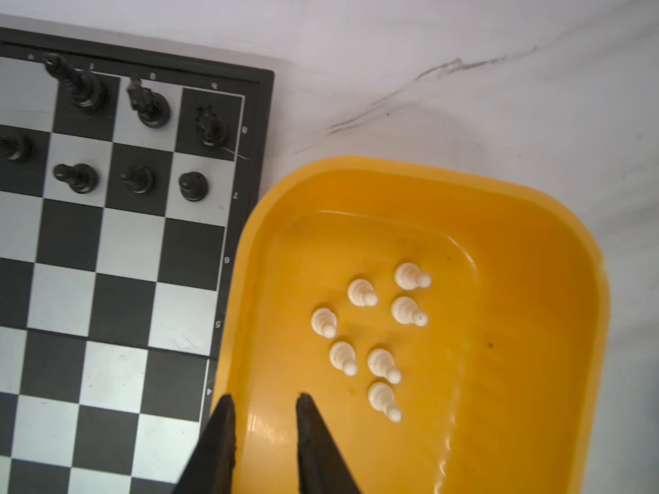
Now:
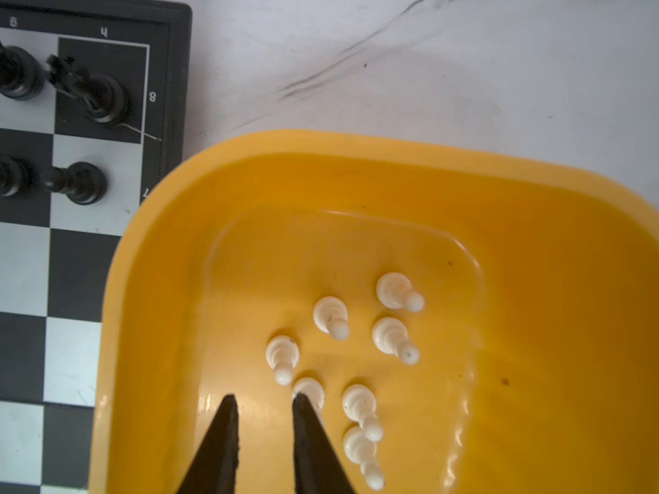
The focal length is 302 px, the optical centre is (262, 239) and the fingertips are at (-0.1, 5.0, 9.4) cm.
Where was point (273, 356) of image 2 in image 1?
[318, 321]
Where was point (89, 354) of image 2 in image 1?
[185, 311]
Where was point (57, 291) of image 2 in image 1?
[166, 263]
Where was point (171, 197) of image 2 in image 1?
[277, 198]
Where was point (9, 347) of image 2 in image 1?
[126, 304]
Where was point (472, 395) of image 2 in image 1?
[466, 359]
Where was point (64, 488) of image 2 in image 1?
[157, 417]
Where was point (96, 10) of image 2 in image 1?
[211, 71]
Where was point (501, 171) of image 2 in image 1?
[480, 185]
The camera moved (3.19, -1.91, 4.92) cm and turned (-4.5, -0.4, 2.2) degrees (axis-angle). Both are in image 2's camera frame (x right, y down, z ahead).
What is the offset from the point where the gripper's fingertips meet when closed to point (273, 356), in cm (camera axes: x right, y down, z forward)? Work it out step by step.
In image 1: (318, 321)
Lens distortion: small
With the camera's turn undone = (318, 321) rotated by (4.5, 0.4, -2.2) degrees = (322, 294)
Shift in y = 294 − 356 = -62 px
Pixels from centre = 294 − 239 = 55 px
Depth = (focal length × move down − pixels from centre × move ahead) ÷ shift = (302 × (-1.91) − 55 × 4.92) ÷ (-62) = (-576.82 − 270.6) ÷ (-62) = -847.42 ÷ (-62) = 13.7 cm
Right of the camera ≈ 0.5 cm
Down from the camera ≈ 5.0 cm
Offset = (right, down, depth) − fingertips = (0.5, 5.0, 13.7) − (-0.1, 5.0, 9.4) = (0.6, 0.0, 4.3) cm
Would closing now pinch that exact spot? no
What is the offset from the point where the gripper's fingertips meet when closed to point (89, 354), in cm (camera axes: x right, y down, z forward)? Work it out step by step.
In image 1: (185, 311)
Lens distortion: small
With the camera's turn undone = (185, 311) rotated by (4.5, 0.4, -2.2) degrees = (191, 289)
Shift in x = 191 − 89 = 102 px
Pixels from centre = 191 − 262 = -71 px
Depth = (focal length × move right − pixels from centre × move ahead) ÷ shift = (302 × 3.19 − (-71) × 4.92) ÷ 102 = (963.38 − (-349.32)) ÷ 102 = 1312.7 ÷ 102 = 12.9 cm
Right of the camera ≈ -7.4 cm
Down from the camera ≈ 4.6 cm
Offset = (right, down, depth) − fingertips = (-7.4, 4.6, 12.9) − (-0.1, 5.0, 9.4) = (-7.3, -0.4, 3.5) cm
Would closing now pinch that exact spot? no
